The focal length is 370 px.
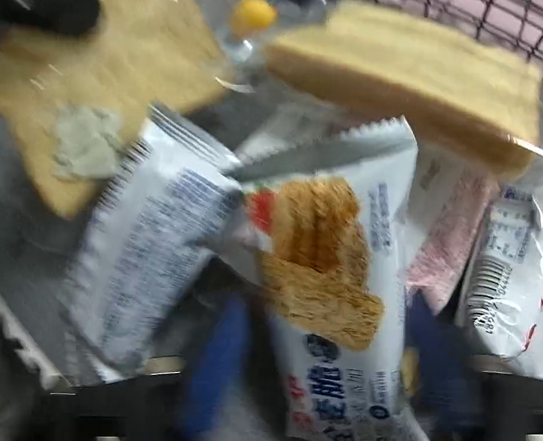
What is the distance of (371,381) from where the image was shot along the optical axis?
0.307 ft

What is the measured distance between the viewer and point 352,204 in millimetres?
90

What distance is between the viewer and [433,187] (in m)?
0.130

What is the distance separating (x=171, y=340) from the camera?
154 millimetres

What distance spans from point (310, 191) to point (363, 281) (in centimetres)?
2.7

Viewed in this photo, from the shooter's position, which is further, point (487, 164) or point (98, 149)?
point (98, 149)

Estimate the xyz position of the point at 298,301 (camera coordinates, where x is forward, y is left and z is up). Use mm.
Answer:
(102, -7, -23)

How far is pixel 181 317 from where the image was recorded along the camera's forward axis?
15.8 centimetres

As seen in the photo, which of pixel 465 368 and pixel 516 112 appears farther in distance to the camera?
pixel 516 112

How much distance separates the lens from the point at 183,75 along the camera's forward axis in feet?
0.495

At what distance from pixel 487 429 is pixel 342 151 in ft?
0.249

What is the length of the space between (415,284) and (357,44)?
0.297 feet

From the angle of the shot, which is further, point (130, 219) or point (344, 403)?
point (130, 219)

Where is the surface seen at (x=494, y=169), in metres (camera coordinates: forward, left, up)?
(0.103, -0.073, 0.016)

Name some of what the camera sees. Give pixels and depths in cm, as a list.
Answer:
- white cracker packet (330, 284): 9.6 cm

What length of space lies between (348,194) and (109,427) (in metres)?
0.080

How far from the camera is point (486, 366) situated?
0.228 feet

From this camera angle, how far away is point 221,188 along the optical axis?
0.397ft
